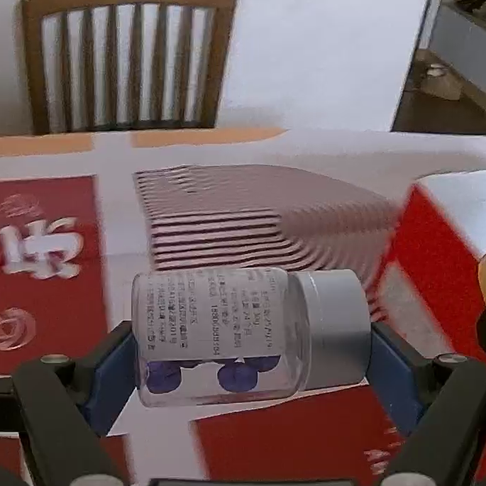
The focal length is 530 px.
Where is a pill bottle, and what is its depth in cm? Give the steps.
Position in the image: (238, 335)
Opposite edges: (135, 338), (369, 338)
Apparent span = 369 - 135 = 234 px
Real span ≈ 6.3 cm
Depth = focal length × real span / apparent span = 530 × 6.3 / 234 = 14.3 cm
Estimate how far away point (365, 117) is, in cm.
143.0
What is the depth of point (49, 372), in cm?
9.5
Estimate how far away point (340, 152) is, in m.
0.56
